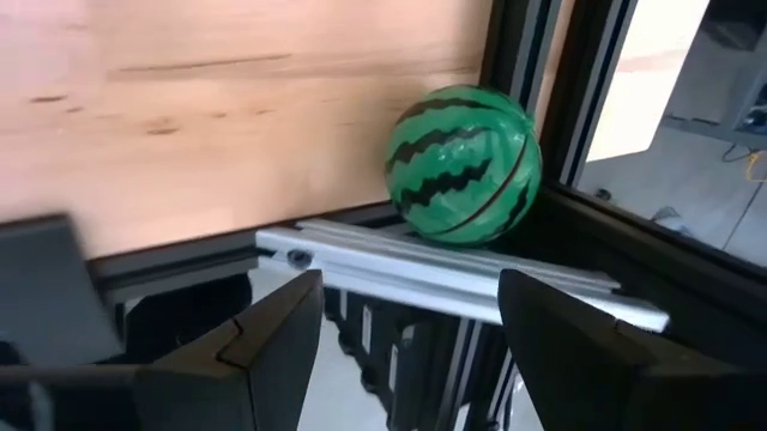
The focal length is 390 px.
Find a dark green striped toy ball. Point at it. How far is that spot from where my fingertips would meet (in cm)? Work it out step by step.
Where the fingertips would meet: pixel (418, 285), depth ≈ 10.9 cm
Dark green striped toy ball: pixel (464, 151), depth ≈ 12.7 cm
Forward = object depth - fingertip depth = 12.7 - 10.9 = 1.8 cm
Right of the fingertips ≈ 1.7 cm
Down from the fingertips ≈ -4.1 cm
Total distance = √(forward² + right² + down²) = √(1.8² + 1.7² + (-4.1)²) = 4.8 cm
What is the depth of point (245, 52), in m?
0.123
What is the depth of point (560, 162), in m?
0.207
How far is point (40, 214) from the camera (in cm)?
11.7
